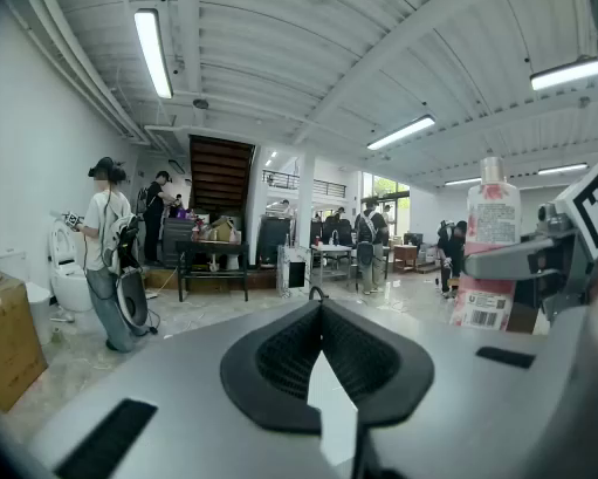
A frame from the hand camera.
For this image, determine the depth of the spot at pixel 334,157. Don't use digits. Eleven feet
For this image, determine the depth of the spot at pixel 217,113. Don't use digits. Seven feet
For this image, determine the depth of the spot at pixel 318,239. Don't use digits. Eleven feet
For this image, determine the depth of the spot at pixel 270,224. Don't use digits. Eleven feet
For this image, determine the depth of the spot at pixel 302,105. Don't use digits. Seven feet
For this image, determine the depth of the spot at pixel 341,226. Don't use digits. Fourteen feet
